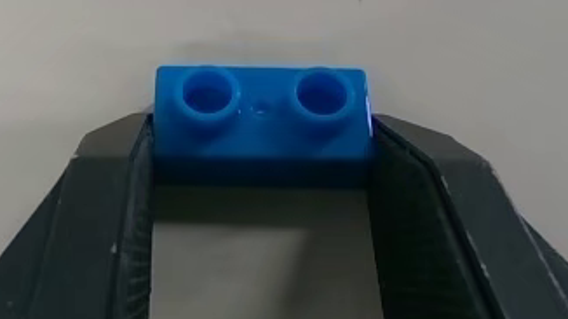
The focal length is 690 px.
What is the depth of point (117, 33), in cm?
11.7
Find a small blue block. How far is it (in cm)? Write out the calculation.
Pixel: (263, 124)
Edges: (154, 127), (371, 127)
Span in the image = 371 - 154 = 217 px
Physical span ≈ 3.2 cm
Distance = focal length * physical span / span in the image = 690 * 3.2 / 217 = 10.2 cm
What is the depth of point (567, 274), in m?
0.065
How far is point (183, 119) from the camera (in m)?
0.100
